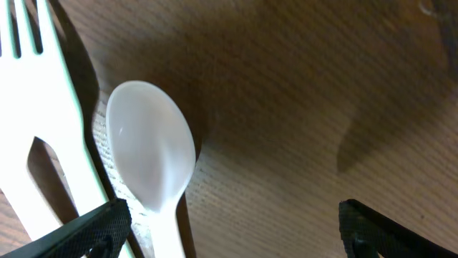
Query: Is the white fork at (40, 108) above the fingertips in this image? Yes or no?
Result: Yes
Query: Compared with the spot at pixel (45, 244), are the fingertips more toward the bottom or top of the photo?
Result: Top
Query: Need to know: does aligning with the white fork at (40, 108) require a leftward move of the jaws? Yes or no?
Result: Yes
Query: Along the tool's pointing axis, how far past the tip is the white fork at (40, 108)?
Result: Roughly 0.2 inches
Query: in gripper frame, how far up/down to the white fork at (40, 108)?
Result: 1.7 inches up
